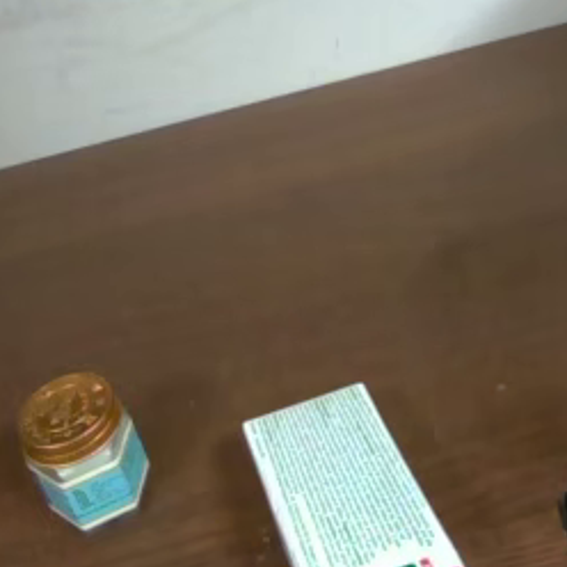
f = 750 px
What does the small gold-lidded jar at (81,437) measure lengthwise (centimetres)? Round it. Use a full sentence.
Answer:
End to end, the small gold-lidded jar at (81,437) spans about 6cm.
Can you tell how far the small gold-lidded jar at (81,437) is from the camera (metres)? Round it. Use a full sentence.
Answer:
In camera coordinates, the small gold-lidded jar at (81,437) has a depth of 0.28m.
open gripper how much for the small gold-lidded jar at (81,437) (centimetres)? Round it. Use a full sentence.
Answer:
A gripper closing on the small gold-lidded jar at (81,437) needs an opening of about 4cm.
